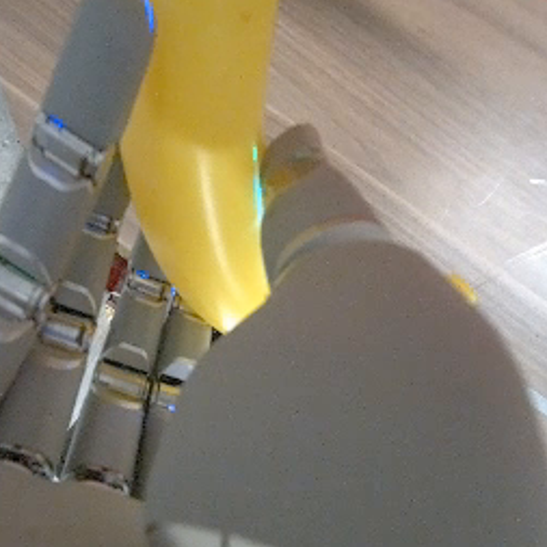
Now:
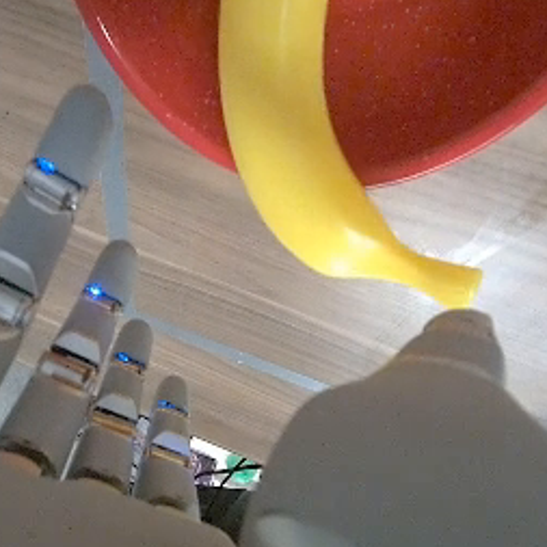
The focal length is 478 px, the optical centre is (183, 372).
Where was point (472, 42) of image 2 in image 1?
out of view
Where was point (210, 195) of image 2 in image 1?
[362, 18]
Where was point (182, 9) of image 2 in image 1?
out of view
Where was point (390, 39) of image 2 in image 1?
out of view
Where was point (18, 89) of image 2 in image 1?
out of view
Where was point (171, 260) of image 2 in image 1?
[277, 108]
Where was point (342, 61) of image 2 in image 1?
out of view
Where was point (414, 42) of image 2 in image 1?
out of view
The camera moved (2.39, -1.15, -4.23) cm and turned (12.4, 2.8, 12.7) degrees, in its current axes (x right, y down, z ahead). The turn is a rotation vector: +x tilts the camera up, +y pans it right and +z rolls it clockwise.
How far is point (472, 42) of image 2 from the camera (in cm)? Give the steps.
Match in image 1: out of view, so can't triangulate
Estimated depth: about 15.9 cm
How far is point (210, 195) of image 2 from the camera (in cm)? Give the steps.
Match in image 1: (362, 18)
Lens distortion: small, but non-square pixels can throw off triangulation
Estimated depth: about 28.8 cm
